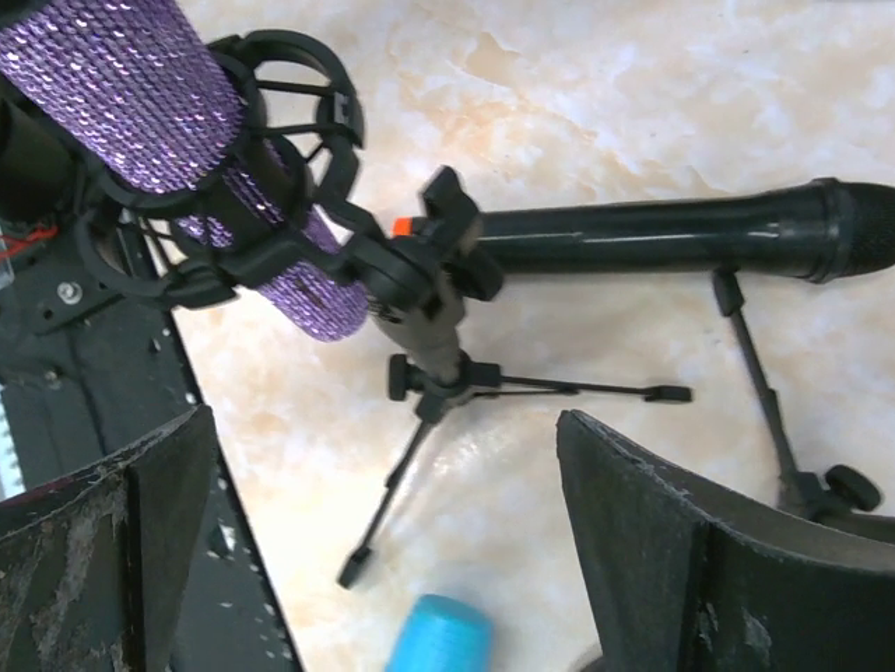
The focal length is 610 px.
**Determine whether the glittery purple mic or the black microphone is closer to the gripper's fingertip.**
The glittery purple mic.

